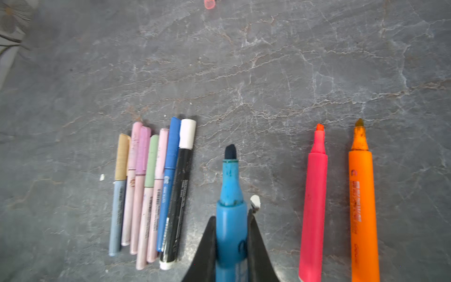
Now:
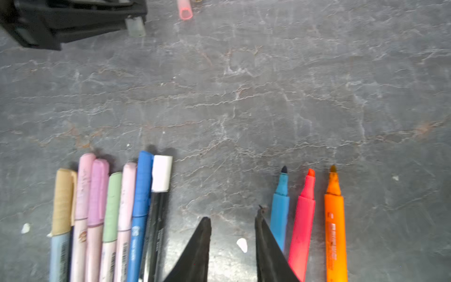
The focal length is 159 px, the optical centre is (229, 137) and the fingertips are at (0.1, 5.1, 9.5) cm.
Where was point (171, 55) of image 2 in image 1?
[198, 40]
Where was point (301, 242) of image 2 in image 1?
[314, 199]
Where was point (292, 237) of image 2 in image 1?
[304, 195]
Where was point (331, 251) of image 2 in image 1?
[354, 213]
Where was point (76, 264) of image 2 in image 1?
[127, 202]
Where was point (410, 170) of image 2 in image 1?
out of view
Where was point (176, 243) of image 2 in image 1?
[198, 195]
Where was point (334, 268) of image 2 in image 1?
[358, 231]
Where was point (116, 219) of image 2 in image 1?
[153, 170]
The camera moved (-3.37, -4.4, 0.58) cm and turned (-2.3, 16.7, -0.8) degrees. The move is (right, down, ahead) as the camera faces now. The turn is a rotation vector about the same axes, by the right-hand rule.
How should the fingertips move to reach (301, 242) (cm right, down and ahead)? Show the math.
Match in image 1: (314, 199)
Lens distortion: small
With the camera's turn undone = (314, 199) rotated by (2.3, -16.7, 0.8) degrees = (260, 187)
Parallax in y = 187 - 242 = -55 px
Pixels from centre = 187 - 137 = 50 px
Depth = (focal length * move down - pixels from centre * move ahead) / parallax = (159 * (-4.4) - 50 * 0.58) / (-55) = (-699.6 - 29) / (-55) = -728.6 / (-55) = 13.2 cm
Right of the camera: about 6.0 cm
Down from the camera: about 8.1 cm
Offset = (right, down, depth) - fingertips = (6.0, 8.1, 13.2) - (0.1, 5.1, 9.5) = (5.9, 3.0, 3.7) cm
Between the fingers? no
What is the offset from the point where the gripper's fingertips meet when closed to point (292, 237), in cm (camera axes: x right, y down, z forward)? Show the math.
Match in image 1: (304, 195)
Lens distortion: small
With the camera's turn undone = (304, 195) rotated by (2.3, -16.7, 0.8) degrees = (252, 184)
Parallax in y = 184 - 237 = -53 px
Pixels from centre = 184 - 137 = 47 px
Depth = (focal length * move down - pixels from centre * move ahead) / parallax = (159 * (-4.4) - 47 * 0.58) / (-53) = (-699.6 - 27.26) / (-53) = -726.86 / (-53) = 13.7 cm
Right of the camera: about 5.4 cm
Down from the camera: about 8.1 cm
Offset = (right, down, depth) - fingertips = (5.4, 8.1, 13.7) - (0.1, 5.1, 9.5) = (5.3, 3.0, 4.2) cm
Between the fingers? no
